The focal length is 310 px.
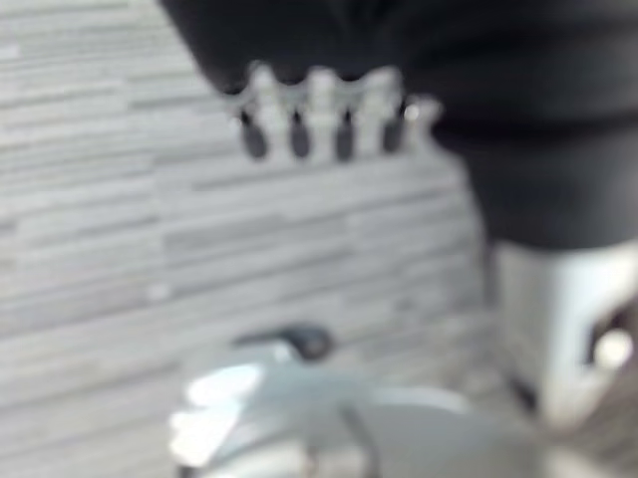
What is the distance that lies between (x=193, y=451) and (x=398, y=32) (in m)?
0.27

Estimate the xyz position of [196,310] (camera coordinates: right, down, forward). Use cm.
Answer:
(-20.5, 8.3, 49.6)

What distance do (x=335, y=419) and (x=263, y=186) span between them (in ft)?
1.40

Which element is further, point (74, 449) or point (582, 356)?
point (74, 449)

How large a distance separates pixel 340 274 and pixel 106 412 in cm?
40.5

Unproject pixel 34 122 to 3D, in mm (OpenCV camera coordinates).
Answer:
(-501, -232, 533)

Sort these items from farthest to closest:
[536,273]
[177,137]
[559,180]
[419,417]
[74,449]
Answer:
[177,137] > [74,449] > [419,417] > [536,273] > [559,180]

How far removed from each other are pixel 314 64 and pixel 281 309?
42.0 centimetres

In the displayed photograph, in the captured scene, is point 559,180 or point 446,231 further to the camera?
point 446,231

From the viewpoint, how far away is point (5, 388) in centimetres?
43.5

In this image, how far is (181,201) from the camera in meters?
0.53

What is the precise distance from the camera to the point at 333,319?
1.700 ft

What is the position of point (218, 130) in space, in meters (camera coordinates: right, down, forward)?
(-0.195, -0.231, 0.569)

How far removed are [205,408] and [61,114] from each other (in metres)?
0.59

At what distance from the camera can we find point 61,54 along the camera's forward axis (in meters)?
0.57

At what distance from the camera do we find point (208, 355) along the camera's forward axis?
485 mm

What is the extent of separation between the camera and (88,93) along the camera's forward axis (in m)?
0.56

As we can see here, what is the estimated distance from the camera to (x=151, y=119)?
1.834 ft

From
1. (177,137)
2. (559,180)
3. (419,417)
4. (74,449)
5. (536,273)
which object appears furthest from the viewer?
(177,137)

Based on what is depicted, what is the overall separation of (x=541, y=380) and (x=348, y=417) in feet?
0.41

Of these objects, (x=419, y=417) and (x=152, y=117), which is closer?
(x=419, y=417)

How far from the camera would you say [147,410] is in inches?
18.26

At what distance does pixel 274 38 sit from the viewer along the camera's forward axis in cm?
11.9
